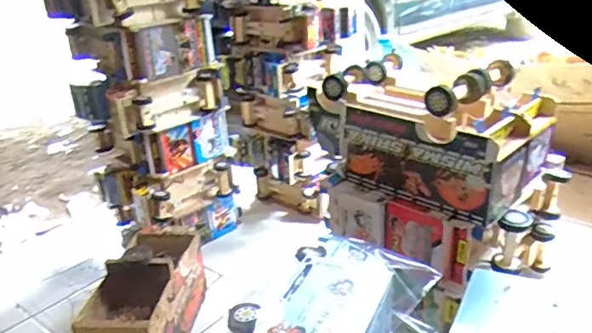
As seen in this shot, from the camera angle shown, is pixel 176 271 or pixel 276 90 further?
pixel 276 90

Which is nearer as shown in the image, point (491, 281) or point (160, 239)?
point (491, 281)

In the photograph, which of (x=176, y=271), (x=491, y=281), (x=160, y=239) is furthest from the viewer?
(x=160, y=239)

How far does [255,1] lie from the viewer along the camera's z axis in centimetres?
143.8

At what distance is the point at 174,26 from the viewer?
4.152 ft

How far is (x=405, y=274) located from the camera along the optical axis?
0.828 metres

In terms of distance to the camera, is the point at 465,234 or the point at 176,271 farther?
the point at 176,271

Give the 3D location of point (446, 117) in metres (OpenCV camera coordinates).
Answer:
(0.292, -0.095, 0.983)

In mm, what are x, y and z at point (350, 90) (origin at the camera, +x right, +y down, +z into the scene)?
(123, -171, 1138)

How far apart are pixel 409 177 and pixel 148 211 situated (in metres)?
0.707

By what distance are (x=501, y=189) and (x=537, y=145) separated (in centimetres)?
20.3

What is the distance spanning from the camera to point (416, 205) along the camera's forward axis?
1.029 meters

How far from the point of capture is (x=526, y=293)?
2.800 feet

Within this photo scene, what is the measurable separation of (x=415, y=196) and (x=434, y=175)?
0.214ft

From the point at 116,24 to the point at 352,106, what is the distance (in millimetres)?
572

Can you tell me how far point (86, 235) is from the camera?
165.0cm

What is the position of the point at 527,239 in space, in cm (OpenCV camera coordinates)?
(57.4, 18.2, 125.8)

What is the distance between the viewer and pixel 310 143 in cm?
150.9

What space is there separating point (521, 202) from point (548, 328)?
1.430ft

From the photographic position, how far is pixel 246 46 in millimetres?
1552

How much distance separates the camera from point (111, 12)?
113.2cm

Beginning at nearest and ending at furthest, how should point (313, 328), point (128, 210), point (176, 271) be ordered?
point (313, 328)
point (176, 271)
point (128, 210)

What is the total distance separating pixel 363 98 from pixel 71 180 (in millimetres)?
1495
